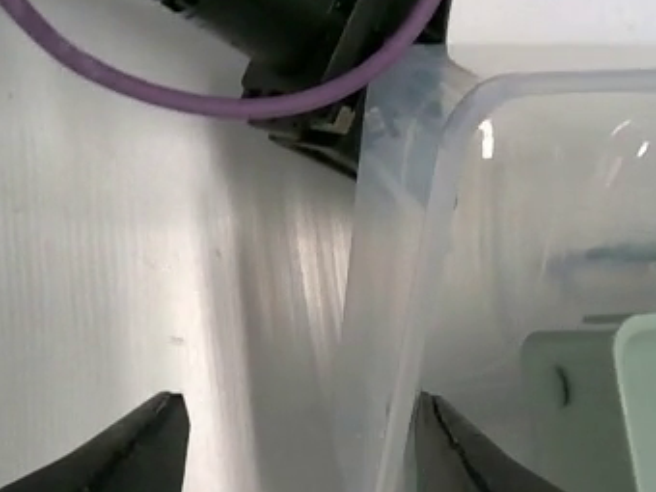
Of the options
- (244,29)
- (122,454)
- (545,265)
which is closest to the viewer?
(122,454)

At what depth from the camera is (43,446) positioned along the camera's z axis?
364 mm

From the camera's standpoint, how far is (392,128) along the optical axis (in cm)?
31.1

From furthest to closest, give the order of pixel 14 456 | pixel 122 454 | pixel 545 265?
pixel 545 265 → pixel 14 456 → pixel 122 454

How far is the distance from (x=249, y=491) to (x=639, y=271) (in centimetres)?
25.6

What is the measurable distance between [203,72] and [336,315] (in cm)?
14.2

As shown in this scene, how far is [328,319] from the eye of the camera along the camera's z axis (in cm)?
39.9

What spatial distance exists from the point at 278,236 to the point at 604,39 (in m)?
0.224

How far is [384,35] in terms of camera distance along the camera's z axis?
0.295 m

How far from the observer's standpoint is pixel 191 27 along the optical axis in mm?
396

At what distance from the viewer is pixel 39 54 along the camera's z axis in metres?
0.380

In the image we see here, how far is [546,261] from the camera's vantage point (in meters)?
0.428

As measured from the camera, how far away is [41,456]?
1.191 ft

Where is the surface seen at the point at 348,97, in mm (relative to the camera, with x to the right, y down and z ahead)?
(8, -56, 295)

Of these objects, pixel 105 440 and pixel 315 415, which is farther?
pixel 315 415

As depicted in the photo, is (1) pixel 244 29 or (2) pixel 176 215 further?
(2) pixel 176 215

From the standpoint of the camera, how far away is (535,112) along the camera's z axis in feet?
1.425

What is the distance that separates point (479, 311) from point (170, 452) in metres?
0.305

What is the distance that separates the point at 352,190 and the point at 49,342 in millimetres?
173

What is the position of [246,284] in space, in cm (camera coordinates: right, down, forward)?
(-4.2, 2.0, 39.2)

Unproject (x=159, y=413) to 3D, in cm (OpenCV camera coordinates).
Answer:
(-2.9, 2.9, 12.8)

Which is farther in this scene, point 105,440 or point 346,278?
point 346,278

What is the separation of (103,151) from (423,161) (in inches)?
6.61
